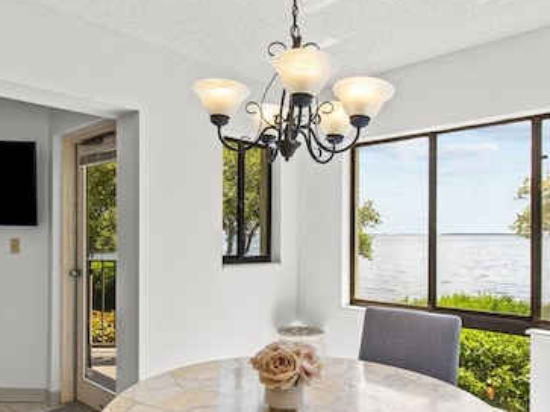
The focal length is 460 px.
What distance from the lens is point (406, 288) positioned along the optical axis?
3.31 metres

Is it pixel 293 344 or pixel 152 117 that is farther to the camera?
pixel 152 117

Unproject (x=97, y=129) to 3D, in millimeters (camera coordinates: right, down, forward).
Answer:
(-1274, -539, 3335)

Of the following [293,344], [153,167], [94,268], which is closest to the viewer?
[293,344]

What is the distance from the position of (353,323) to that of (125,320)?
1.63m

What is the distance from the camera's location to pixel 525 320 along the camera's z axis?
276 centimetres

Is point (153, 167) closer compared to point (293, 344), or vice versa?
point (293, 344)

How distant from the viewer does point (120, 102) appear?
8.82 ft

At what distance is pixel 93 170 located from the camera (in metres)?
3.56

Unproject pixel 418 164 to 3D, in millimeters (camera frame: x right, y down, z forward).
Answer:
(1001, -281, 3321)

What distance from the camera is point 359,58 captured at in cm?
310

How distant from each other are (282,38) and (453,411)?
2.17m

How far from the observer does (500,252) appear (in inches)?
114

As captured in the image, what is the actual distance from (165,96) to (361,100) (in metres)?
1.66

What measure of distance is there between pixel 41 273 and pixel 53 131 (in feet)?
3.64

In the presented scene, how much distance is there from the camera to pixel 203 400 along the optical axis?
1.51 metres

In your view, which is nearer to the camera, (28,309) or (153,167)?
(153,167)

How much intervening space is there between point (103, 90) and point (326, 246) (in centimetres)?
193

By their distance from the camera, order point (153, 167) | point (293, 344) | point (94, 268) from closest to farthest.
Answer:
1. point (293, 344)
2. point (153, 167)
3. point (94, 268)

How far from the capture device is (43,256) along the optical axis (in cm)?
355

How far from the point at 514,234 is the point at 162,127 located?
2.24 m

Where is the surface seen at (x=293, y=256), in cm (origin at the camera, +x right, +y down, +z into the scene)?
(14, 42, 375)

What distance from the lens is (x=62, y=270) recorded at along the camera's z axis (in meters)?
3.51
